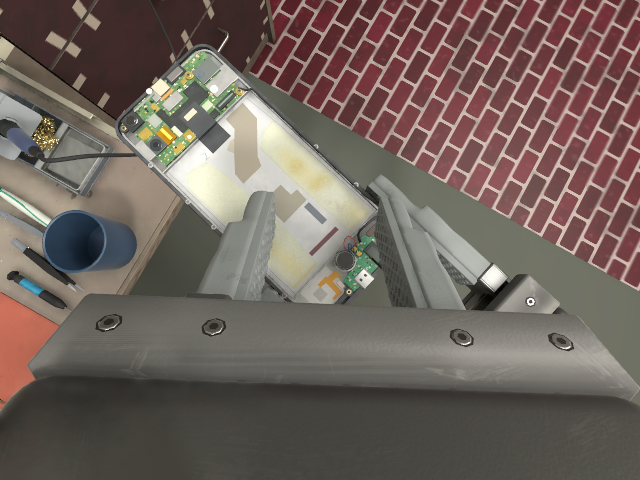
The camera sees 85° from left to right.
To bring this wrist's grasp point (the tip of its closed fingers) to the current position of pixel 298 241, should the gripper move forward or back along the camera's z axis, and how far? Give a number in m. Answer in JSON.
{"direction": "forward", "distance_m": 0.028}

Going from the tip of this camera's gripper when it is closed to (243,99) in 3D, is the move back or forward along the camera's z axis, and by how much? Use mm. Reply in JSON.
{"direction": "forward", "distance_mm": 35}

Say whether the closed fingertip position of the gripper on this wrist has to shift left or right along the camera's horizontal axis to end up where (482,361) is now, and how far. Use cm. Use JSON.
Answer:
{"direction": "right", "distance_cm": 2.8}

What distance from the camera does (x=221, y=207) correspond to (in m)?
0.193

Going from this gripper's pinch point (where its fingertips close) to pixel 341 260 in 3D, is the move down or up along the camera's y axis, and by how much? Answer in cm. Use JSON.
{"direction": "down", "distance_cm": 2.3}

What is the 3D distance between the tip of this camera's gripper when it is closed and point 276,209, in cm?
4.0

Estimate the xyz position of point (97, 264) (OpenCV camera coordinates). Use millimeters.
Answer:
(-254, 28, 401)

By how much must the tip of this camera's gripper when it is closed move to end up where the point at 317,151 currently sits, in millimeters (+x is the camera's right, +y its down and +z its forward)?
(-4, -36, 30)

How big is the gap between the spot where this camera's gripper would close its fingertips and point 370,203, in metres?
0.039

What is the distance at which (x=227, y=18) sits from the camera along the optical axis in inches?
35.69

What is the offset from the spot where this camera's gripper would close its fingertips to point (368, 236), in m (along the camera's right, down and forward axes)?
(0.023, 0.010, 0.027)

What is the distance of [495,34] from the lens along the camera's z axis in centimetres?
124.6

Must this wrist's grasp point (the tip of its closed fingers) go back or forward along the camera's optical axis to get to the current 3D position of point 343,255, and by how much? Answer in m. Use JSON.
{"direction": "forward", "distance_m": 0.025}

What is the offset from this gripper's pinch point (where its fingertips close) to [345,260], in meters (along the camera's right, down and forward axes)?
(0.011, 0.023, 0.025)

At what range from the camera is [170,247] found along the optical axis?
1.169 m

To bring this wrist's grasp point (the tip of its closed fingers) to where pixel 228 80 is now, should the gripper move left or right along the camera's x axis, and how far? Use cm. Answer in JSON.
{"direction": "left", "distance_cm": 5.4}

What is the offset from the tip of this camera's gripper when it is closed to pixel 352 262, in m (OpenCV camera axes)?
(0.015, 0.024, 0.024)
